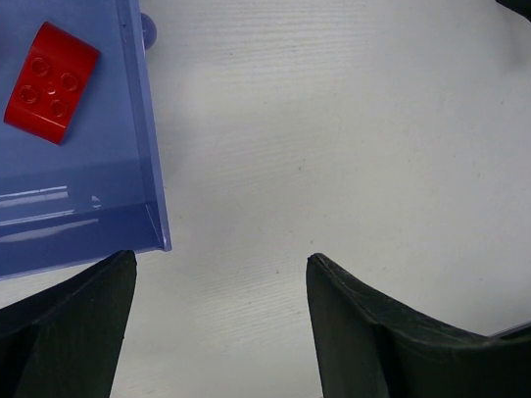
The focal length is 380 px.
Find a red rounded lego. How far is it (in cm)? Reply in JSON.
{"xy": [58, 68], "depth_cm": 20.3}
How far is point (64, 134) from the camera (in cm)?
22.5
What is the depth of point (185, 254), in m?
0.297
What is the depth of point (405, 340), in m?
0.066
